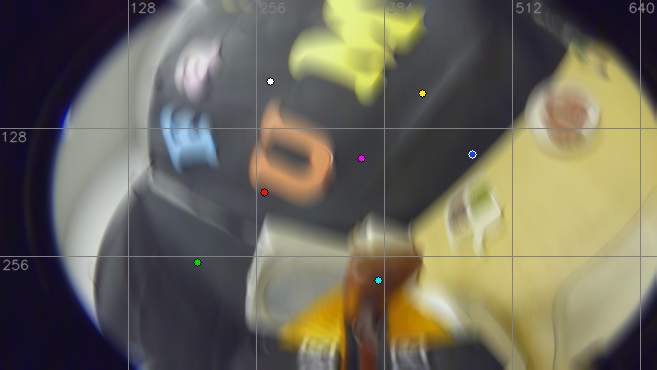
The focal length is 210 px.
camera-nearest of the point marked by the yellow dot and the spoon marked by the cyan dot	the spoon marked by the cyan dot
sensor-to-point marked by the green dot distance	71.8 cm
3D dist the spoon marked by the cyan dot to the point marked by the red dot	78.4 cm
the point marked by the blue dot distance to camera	51.5 cm
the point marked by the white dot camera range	58.9 cm
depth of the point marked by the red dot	80.4 cm
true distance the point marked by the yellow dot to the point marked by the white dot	46.9 cm
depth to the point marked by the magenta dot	63.9 cm
